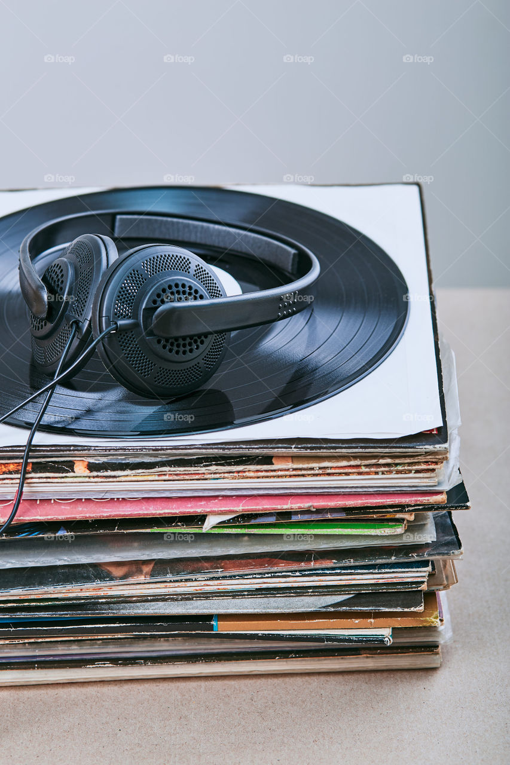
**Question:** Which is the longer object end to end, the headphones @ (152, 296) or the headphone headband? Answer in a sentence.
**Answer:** In the comparison of the headphones @ (152, 296) and the headphone headband, the larger is the headphone headband.

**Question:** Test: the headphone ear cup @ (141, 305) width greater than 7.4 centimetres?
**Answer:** Yep.

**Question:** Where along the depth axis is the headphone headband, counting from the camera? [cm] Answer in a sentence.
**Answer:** The headphone headband has a depth from the camera of 89.1 centimetres.

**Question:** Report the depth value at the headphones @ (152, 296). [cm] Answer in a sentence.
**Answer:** The estimated depth of the headphones @ (152, 296) from the camera is 68.7 centimetres.

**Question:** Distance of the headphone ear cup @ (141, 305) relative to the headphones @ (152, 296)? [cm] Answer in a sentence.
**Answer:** The actual distance between the headphones @ (152, 296) and the headphone ear cup @ (141, 305) is close to 0.9 centimetres.

